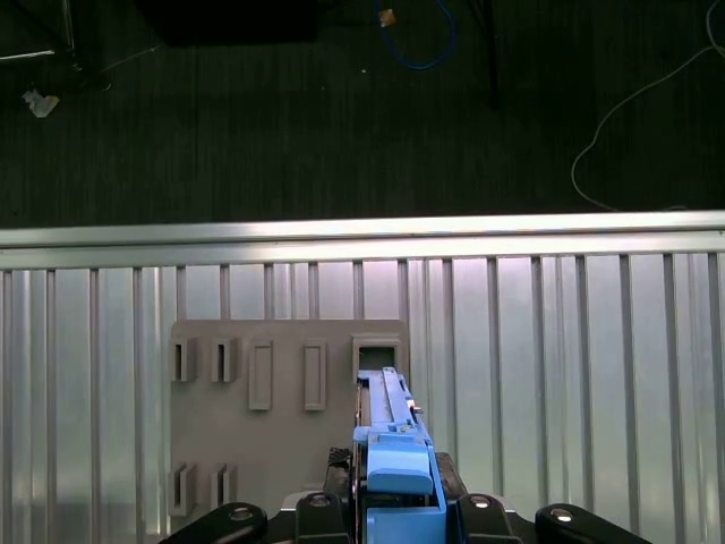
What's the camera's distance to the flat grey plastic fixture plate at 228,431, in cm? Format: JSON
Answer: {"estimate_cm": 38.8}
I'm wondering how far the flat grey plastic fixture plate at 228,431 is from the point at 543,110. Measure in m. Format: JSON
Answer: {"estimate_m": 1.204}
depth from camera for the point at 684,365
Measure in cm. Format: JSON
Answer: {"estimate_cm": 39.4}
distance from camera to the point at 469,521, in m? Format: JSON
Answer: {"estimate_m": 0.099}
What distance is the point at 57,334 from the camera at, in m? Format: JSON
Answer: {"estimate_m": 0.397}
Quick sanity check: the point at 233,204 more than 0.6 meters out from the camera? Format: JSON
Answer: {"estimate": true}
